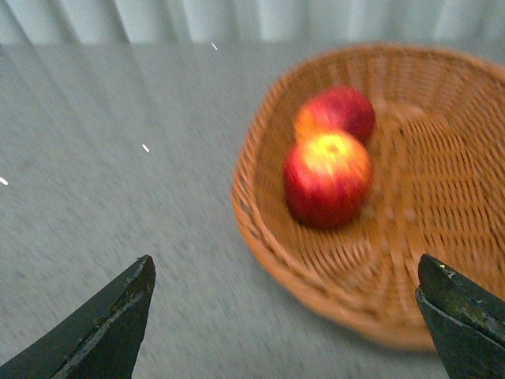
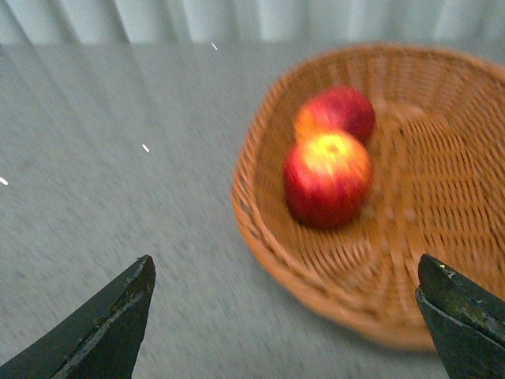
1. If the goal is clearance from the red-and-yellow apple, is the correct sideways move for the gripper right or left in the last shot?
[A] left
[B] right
A
